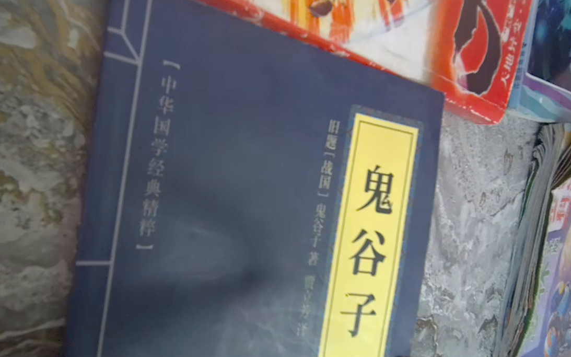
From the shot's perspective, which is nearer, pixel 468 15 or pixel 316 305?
pixel 316 305

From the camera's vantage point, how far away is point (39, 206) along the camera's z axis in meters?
0.080

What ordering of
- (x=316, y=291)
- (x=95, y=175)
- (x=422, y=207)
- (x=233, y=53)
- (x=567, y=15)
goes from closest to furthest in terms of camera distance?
(x=95, y=175), (x=233, y=53), (x=316, y=291), (x=422, y=207), (x=567, y=15)

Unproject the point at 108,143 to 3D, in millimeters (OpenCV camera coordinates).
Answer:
(-44, -8, 80)

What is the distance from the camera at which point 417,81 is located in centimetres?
15.2

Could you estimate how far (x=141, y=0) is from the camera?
81 millimetres

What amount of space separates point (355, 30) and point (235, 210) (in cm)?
7.0

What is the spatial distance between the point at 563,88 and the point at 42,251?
0.328 metres

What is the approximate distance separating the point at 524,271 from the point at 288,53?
258 millimetres

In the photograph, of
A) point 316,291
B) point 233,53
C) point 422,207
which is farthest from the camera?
point 422,207

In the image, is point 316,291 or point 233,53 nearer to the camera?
point 233,53

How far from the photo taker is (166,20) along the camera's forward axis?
0.086 m

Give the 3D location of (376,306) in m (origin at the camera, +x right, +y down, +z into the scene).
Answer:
(0.033, 0.045, 0.141)

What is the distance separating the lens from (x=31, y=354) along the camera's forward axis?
3.27 inches

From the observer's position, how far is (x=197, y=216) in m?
0.096

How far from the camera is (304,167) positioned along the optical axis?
4.65 inches

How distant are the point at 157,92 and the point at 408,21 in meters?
0.101

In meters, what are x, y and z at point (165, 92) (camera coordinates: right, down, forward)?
(-0.032, -0.021, 0.088)

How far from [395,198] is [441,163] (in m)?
0.076

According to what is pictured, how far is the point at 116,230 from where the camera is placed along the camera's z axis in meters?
0.083

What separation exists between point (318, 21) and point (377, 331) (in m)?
0.107

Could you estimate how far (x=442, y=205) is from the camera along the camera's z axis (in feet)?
0.699

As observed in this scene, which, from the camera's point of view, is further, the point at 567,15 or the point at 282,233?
the point at 567,15
